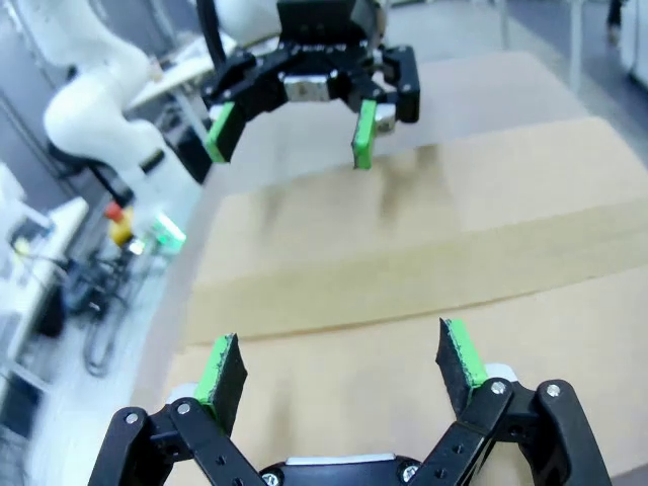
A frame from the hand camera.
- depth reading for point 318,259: 24 cm
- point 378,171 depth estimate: 28 cm
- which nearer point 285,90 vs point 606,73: point 285,90
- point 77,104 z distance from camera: 46 cm
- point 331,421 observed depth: 17 cm
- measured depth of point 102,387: 58 cm
